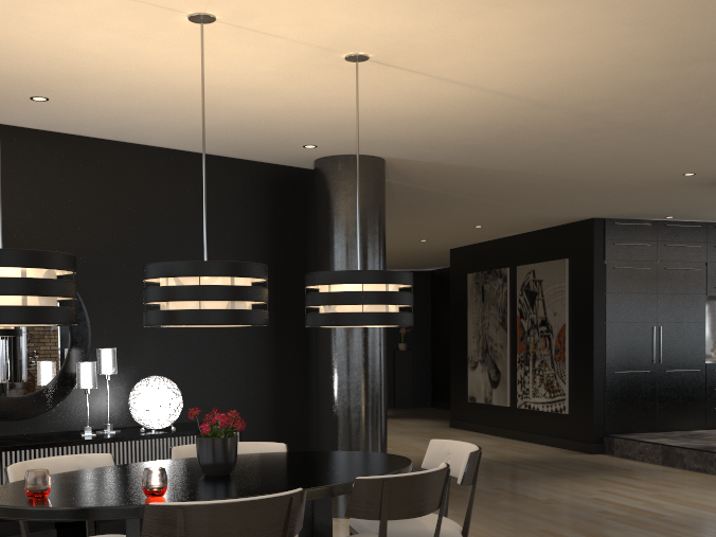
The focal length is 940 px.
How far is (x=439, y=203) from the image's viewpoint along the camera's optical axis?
9733 mm

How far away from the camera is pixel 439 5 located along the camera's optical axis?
406 cm

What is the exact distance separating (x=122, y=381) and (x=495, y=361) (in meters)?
7.49

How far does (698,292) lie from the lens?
11407 mm

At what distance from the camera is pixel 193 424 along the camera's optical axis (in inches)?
257

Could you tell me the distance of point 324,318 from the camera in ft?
14.5

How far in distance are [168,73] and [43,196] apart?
65.2 inches

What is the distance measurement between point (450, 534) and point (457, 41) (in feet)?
7.74

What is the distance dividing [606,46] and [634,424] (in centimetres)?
725

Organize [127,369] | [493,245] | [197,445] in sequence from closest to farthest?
[197,445] < [127,369] < [493,245]

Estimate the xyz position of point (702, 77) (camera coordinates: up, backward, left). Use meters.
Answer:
(1.01, -5.24, -1.84)

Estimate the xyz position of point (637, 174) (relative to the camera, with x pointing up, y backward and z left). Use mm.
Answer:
(784, -8184, -2365)

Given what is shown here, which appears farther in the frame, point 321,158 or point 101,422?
point 321,158

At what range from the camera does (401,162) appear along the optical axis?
7479mm

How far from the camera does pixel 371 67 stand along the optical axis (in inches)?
193

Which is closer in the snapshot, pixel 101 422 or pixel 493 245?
pixel 101 422

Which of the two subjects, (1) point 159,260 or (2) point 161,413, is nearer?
(2) point 161,413

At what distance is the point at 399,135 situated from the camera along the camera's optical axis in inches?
256

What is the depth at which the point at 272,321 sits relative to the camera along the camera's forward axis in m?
7.30

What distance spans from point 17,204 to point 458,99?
283 centimetres

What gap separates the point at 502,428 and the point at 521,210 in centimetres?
374

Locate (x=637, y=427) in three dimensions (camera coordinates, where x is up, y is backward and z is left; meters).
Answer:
(-1.87, -10.99, -3.28)

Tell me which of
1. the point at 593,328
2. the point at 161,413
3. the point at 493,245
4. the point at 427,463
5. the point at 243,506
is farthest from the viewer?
the point at 493,245
